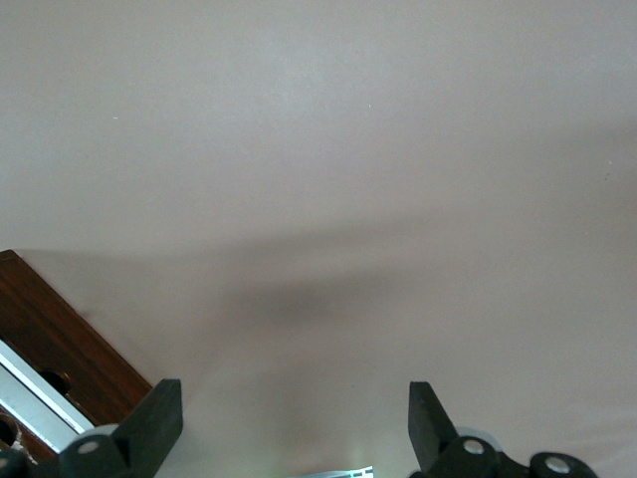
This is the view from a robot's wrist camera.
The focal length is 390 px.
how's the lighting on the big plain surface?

Dim and soft, with blurry shadows

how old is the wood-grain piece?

Can't tell its age from the photo.

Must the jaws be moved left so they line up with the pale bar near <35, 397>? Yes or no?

yes

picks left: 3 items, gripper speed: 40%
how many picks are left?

3 items

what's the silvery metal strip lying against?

It's on the dark brown wood-grain piece at the left.

